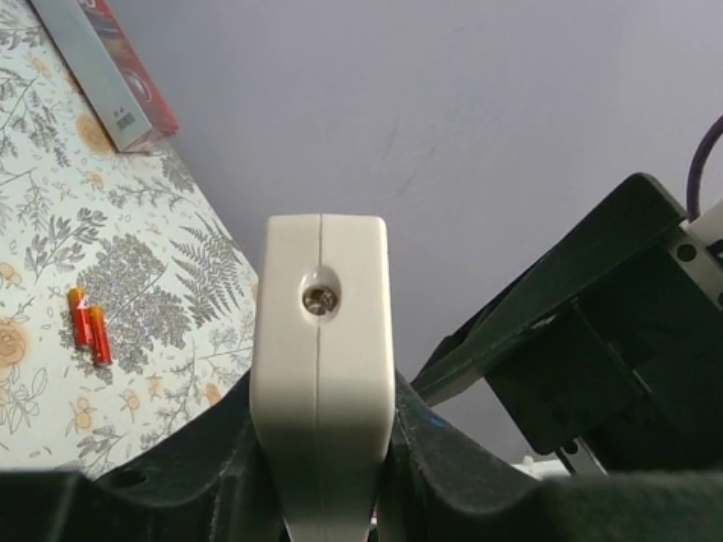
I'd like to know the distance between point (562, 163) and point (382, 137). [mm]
190 millimetres
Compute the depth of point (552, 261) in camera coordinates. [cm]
20.0 centimetres
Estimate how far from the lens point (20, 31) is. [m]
0.491 metres
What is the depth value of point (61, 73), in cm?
51.3 centimetres
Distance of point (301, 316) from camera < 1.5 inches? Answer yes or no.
No
